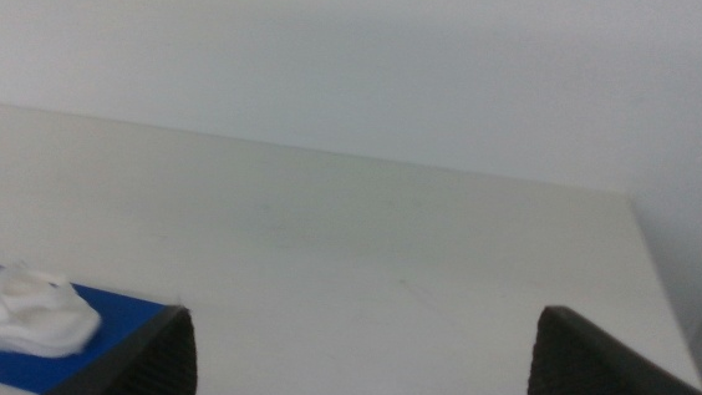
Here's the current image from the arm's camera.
Operator: The spot at pixel (395, 298) or the spot at pixel (346, 30): which one is farther away from the camera? Answer in a sentence.
Robot: The spot at pixel (346, 30) is farther.
Operator: The spot at pixel (405, 350) or the spot at pixel (520, 141): which one is farther away from the camera? Answer in a sentence.
Robot: The spot at pixel (520, 141) is farther.
Operator: The spot at pixel (530, 343) or the spot at pixel (547, 106): which one is farther away from the camera? Answer in a sentence.
Robot: The spot at pixel (547, 106) is farther.
Operator: distance camera the spot at pixel (264, 116)
(in centimeters) Tell me briefly.
Robot: 68.2cm or so.
